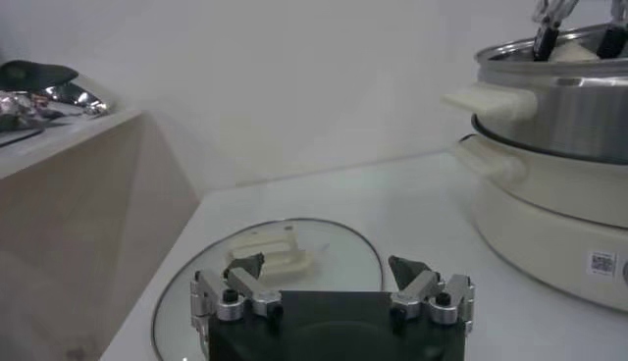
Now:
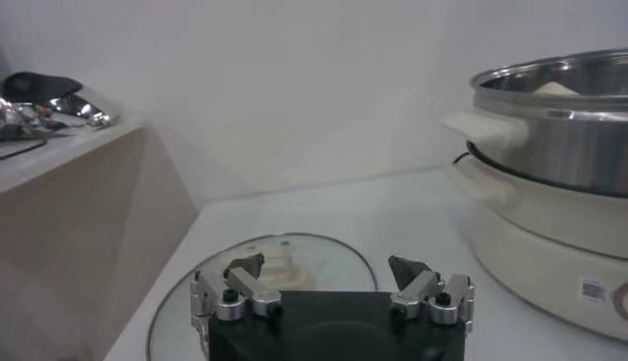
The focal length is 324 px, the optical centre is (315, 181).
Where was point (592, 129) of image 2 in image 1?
[603, 96]
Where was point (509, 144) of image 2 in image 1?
[517, 116]
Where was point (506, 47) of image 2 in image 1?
[509, 26]
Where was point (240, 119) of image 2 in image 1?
[240, 105]
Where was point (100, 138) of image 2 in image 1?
[98, 126]
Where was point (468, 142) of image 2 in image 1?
[473, 118]
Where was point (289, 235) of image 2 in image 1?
[293, 221]
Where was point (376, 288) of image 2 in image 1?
[382, 272]
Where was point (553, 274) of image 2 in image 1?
[562, 248]
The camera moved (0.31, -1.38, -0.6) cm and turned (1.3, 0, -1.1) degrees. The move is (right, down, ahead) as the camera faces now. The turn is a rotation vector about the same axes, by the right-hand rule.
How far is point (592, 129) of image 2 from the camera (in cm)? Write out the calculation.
Same point in image 1: (603, 96)
Lens distortion: small
With the camera's turn undone = (603, 96) rotated by (-1.3, 0, 1.1) degrees = (603, 109)
Disparity in y = 109 − 129 = -20 px
Pixels from centre = 109 − 181 = -72 px
Depth = (focal length × move down − pixels from centre × move ahead) / disparity = (324 × (-1.38) − (-72) × (-0.6)) / (-20) = (-447.12 − 43.2) / (-20) = -490.32 / (-20) = 24.5 cm
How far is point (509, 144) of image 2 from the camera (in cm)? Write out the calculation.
Same point in image 1: (517, 116)
Lens distortion: small
With the camera's turn undone = (517, 116) rotated by (-1.3, 0, 1.1) degrees = (517, 127)
Disparity in y = 127 − 144 = -17 px
Pixels from centre = 127 − 181 = -54 px
Depth = (focal length × move down − pixels from centre × move ahead) / disparity = (324 × (-1.38) − (-54) × (-0.6)) / (-17) = (-447.12 − 32.4) / (-17) = -479.52 / (-17) = 28.2 cm
